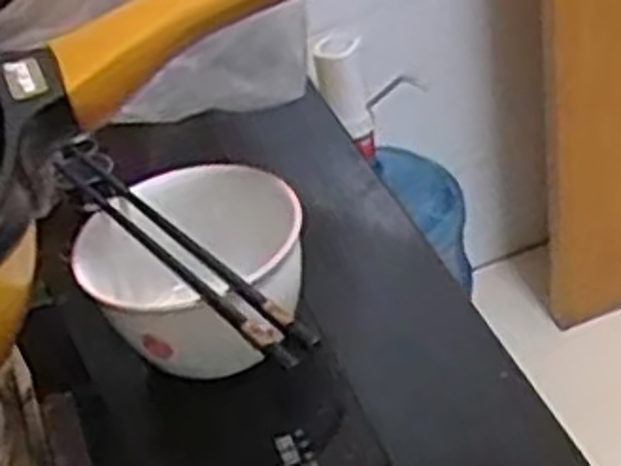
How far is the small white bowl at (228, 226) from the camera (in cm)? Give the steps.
Opposite edges: (70, 267), (302, 267)
Real size: about 11.9 cm
Size in pixels = 302 - 70 = 232 px
Focal length: about 1050 px
Distance from the camera = focal length * real size / size in pixels = 1050 * 11.9 / 232 = 53.9 cm
